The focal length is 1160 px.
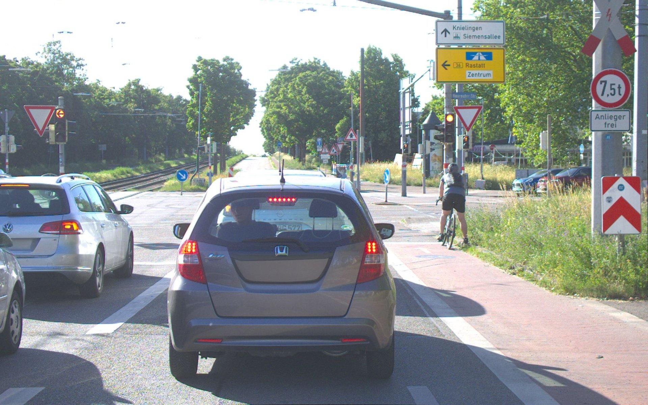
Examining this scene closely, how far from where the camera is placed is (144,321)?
38.7ft

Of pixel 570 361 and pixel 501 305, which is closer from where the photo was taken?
pixel 570 361

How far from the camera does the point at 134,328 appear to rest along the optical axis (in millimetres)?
11342

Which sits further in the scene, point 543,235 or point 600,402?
point 543,235

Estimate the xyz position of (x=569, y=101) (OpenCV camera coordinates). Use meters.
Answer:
(16.60, -6.46, 77.40)

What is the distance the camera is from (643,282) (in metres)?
14.6

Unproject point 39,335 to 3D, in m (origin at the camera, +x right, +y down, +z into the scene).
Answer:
(-2.64, 1.28, 10.81)

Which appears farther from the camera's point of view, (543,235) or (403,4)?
(403,4)

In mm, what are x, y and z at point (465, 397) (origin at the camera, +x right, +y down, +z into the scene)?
(992, 1363, 7973)

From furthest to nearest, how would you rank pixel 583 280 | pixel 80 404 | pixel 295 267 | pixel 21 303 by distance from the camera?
pixel 583 280, pixel 21 303, pixel 295 267, pixel 80 404

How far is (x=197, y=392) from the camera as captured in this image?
8130mm

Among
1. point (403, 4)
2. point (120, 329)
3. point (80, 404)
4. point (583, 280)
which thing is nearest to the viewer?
point (80, 404)

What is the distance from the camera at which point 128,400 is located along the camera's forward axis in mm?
7818

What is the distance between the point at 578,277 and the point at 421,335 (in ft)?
15.9

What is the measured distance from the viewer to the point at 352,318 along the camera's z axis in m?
8.09

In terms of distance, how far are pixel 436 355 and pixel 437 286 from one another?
20.1ft

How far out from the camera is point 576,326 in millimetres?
11962

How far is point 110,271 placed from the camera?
14456 mm

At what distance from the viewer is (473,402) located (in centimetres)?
778

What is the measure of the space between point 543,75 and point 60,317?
227 feet

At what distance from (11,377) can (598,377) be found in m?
4.43

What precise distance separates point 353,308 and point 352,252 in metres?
0.39

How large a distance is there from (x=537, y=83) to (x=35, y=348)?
234 feet
